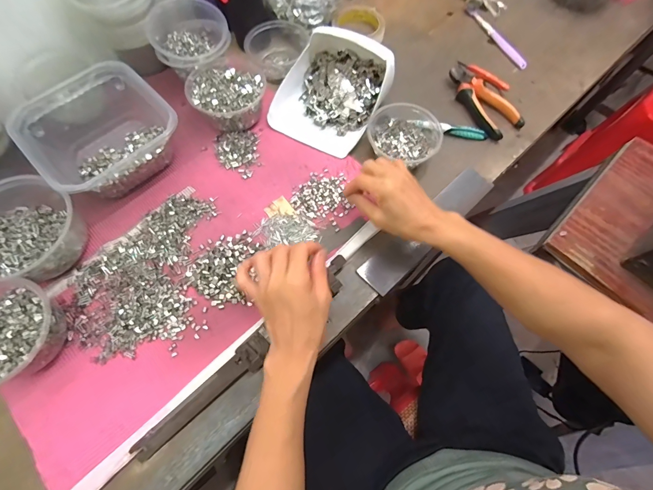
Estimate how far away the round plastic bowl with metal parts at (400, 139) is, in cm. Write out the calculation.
Opposite edges: (366, 134), (443, 134)
Physical span across the line of sight ≈ 11.6 cm
Span in pixels = 443 - 366 = 77 px
Focal length ≈ 320 px
Depth = focal length * physical span / span in pixels = 320 * 11.6 / 77 = 48.2 cm
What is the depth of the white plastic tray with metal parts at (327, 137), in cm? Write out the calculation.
Opposite edges: (367, 36), (302, 143)
Physical span across the line of sight ≈ 19.5 cm
Span in pixels = sqrt((367 - 302)^2 + (143 - 36)^2) = 125 px
Depth = focal length * physical span / span in pixels = 320 * 19.5 / 125 = 49.9 cm
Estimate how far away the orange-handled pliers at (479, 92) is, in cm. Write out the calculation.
Opposite edges: (455, 65), (519, 129)
Physical span across the line of sight ≈ 15.4 cm
Span in pixels = sqrt((519 - 455)^2 + (129 - 65)^2) = 91 px
Depth = focal length * physical span / span in pixels = 320 * 15.4 / 91 = 54.2 cm
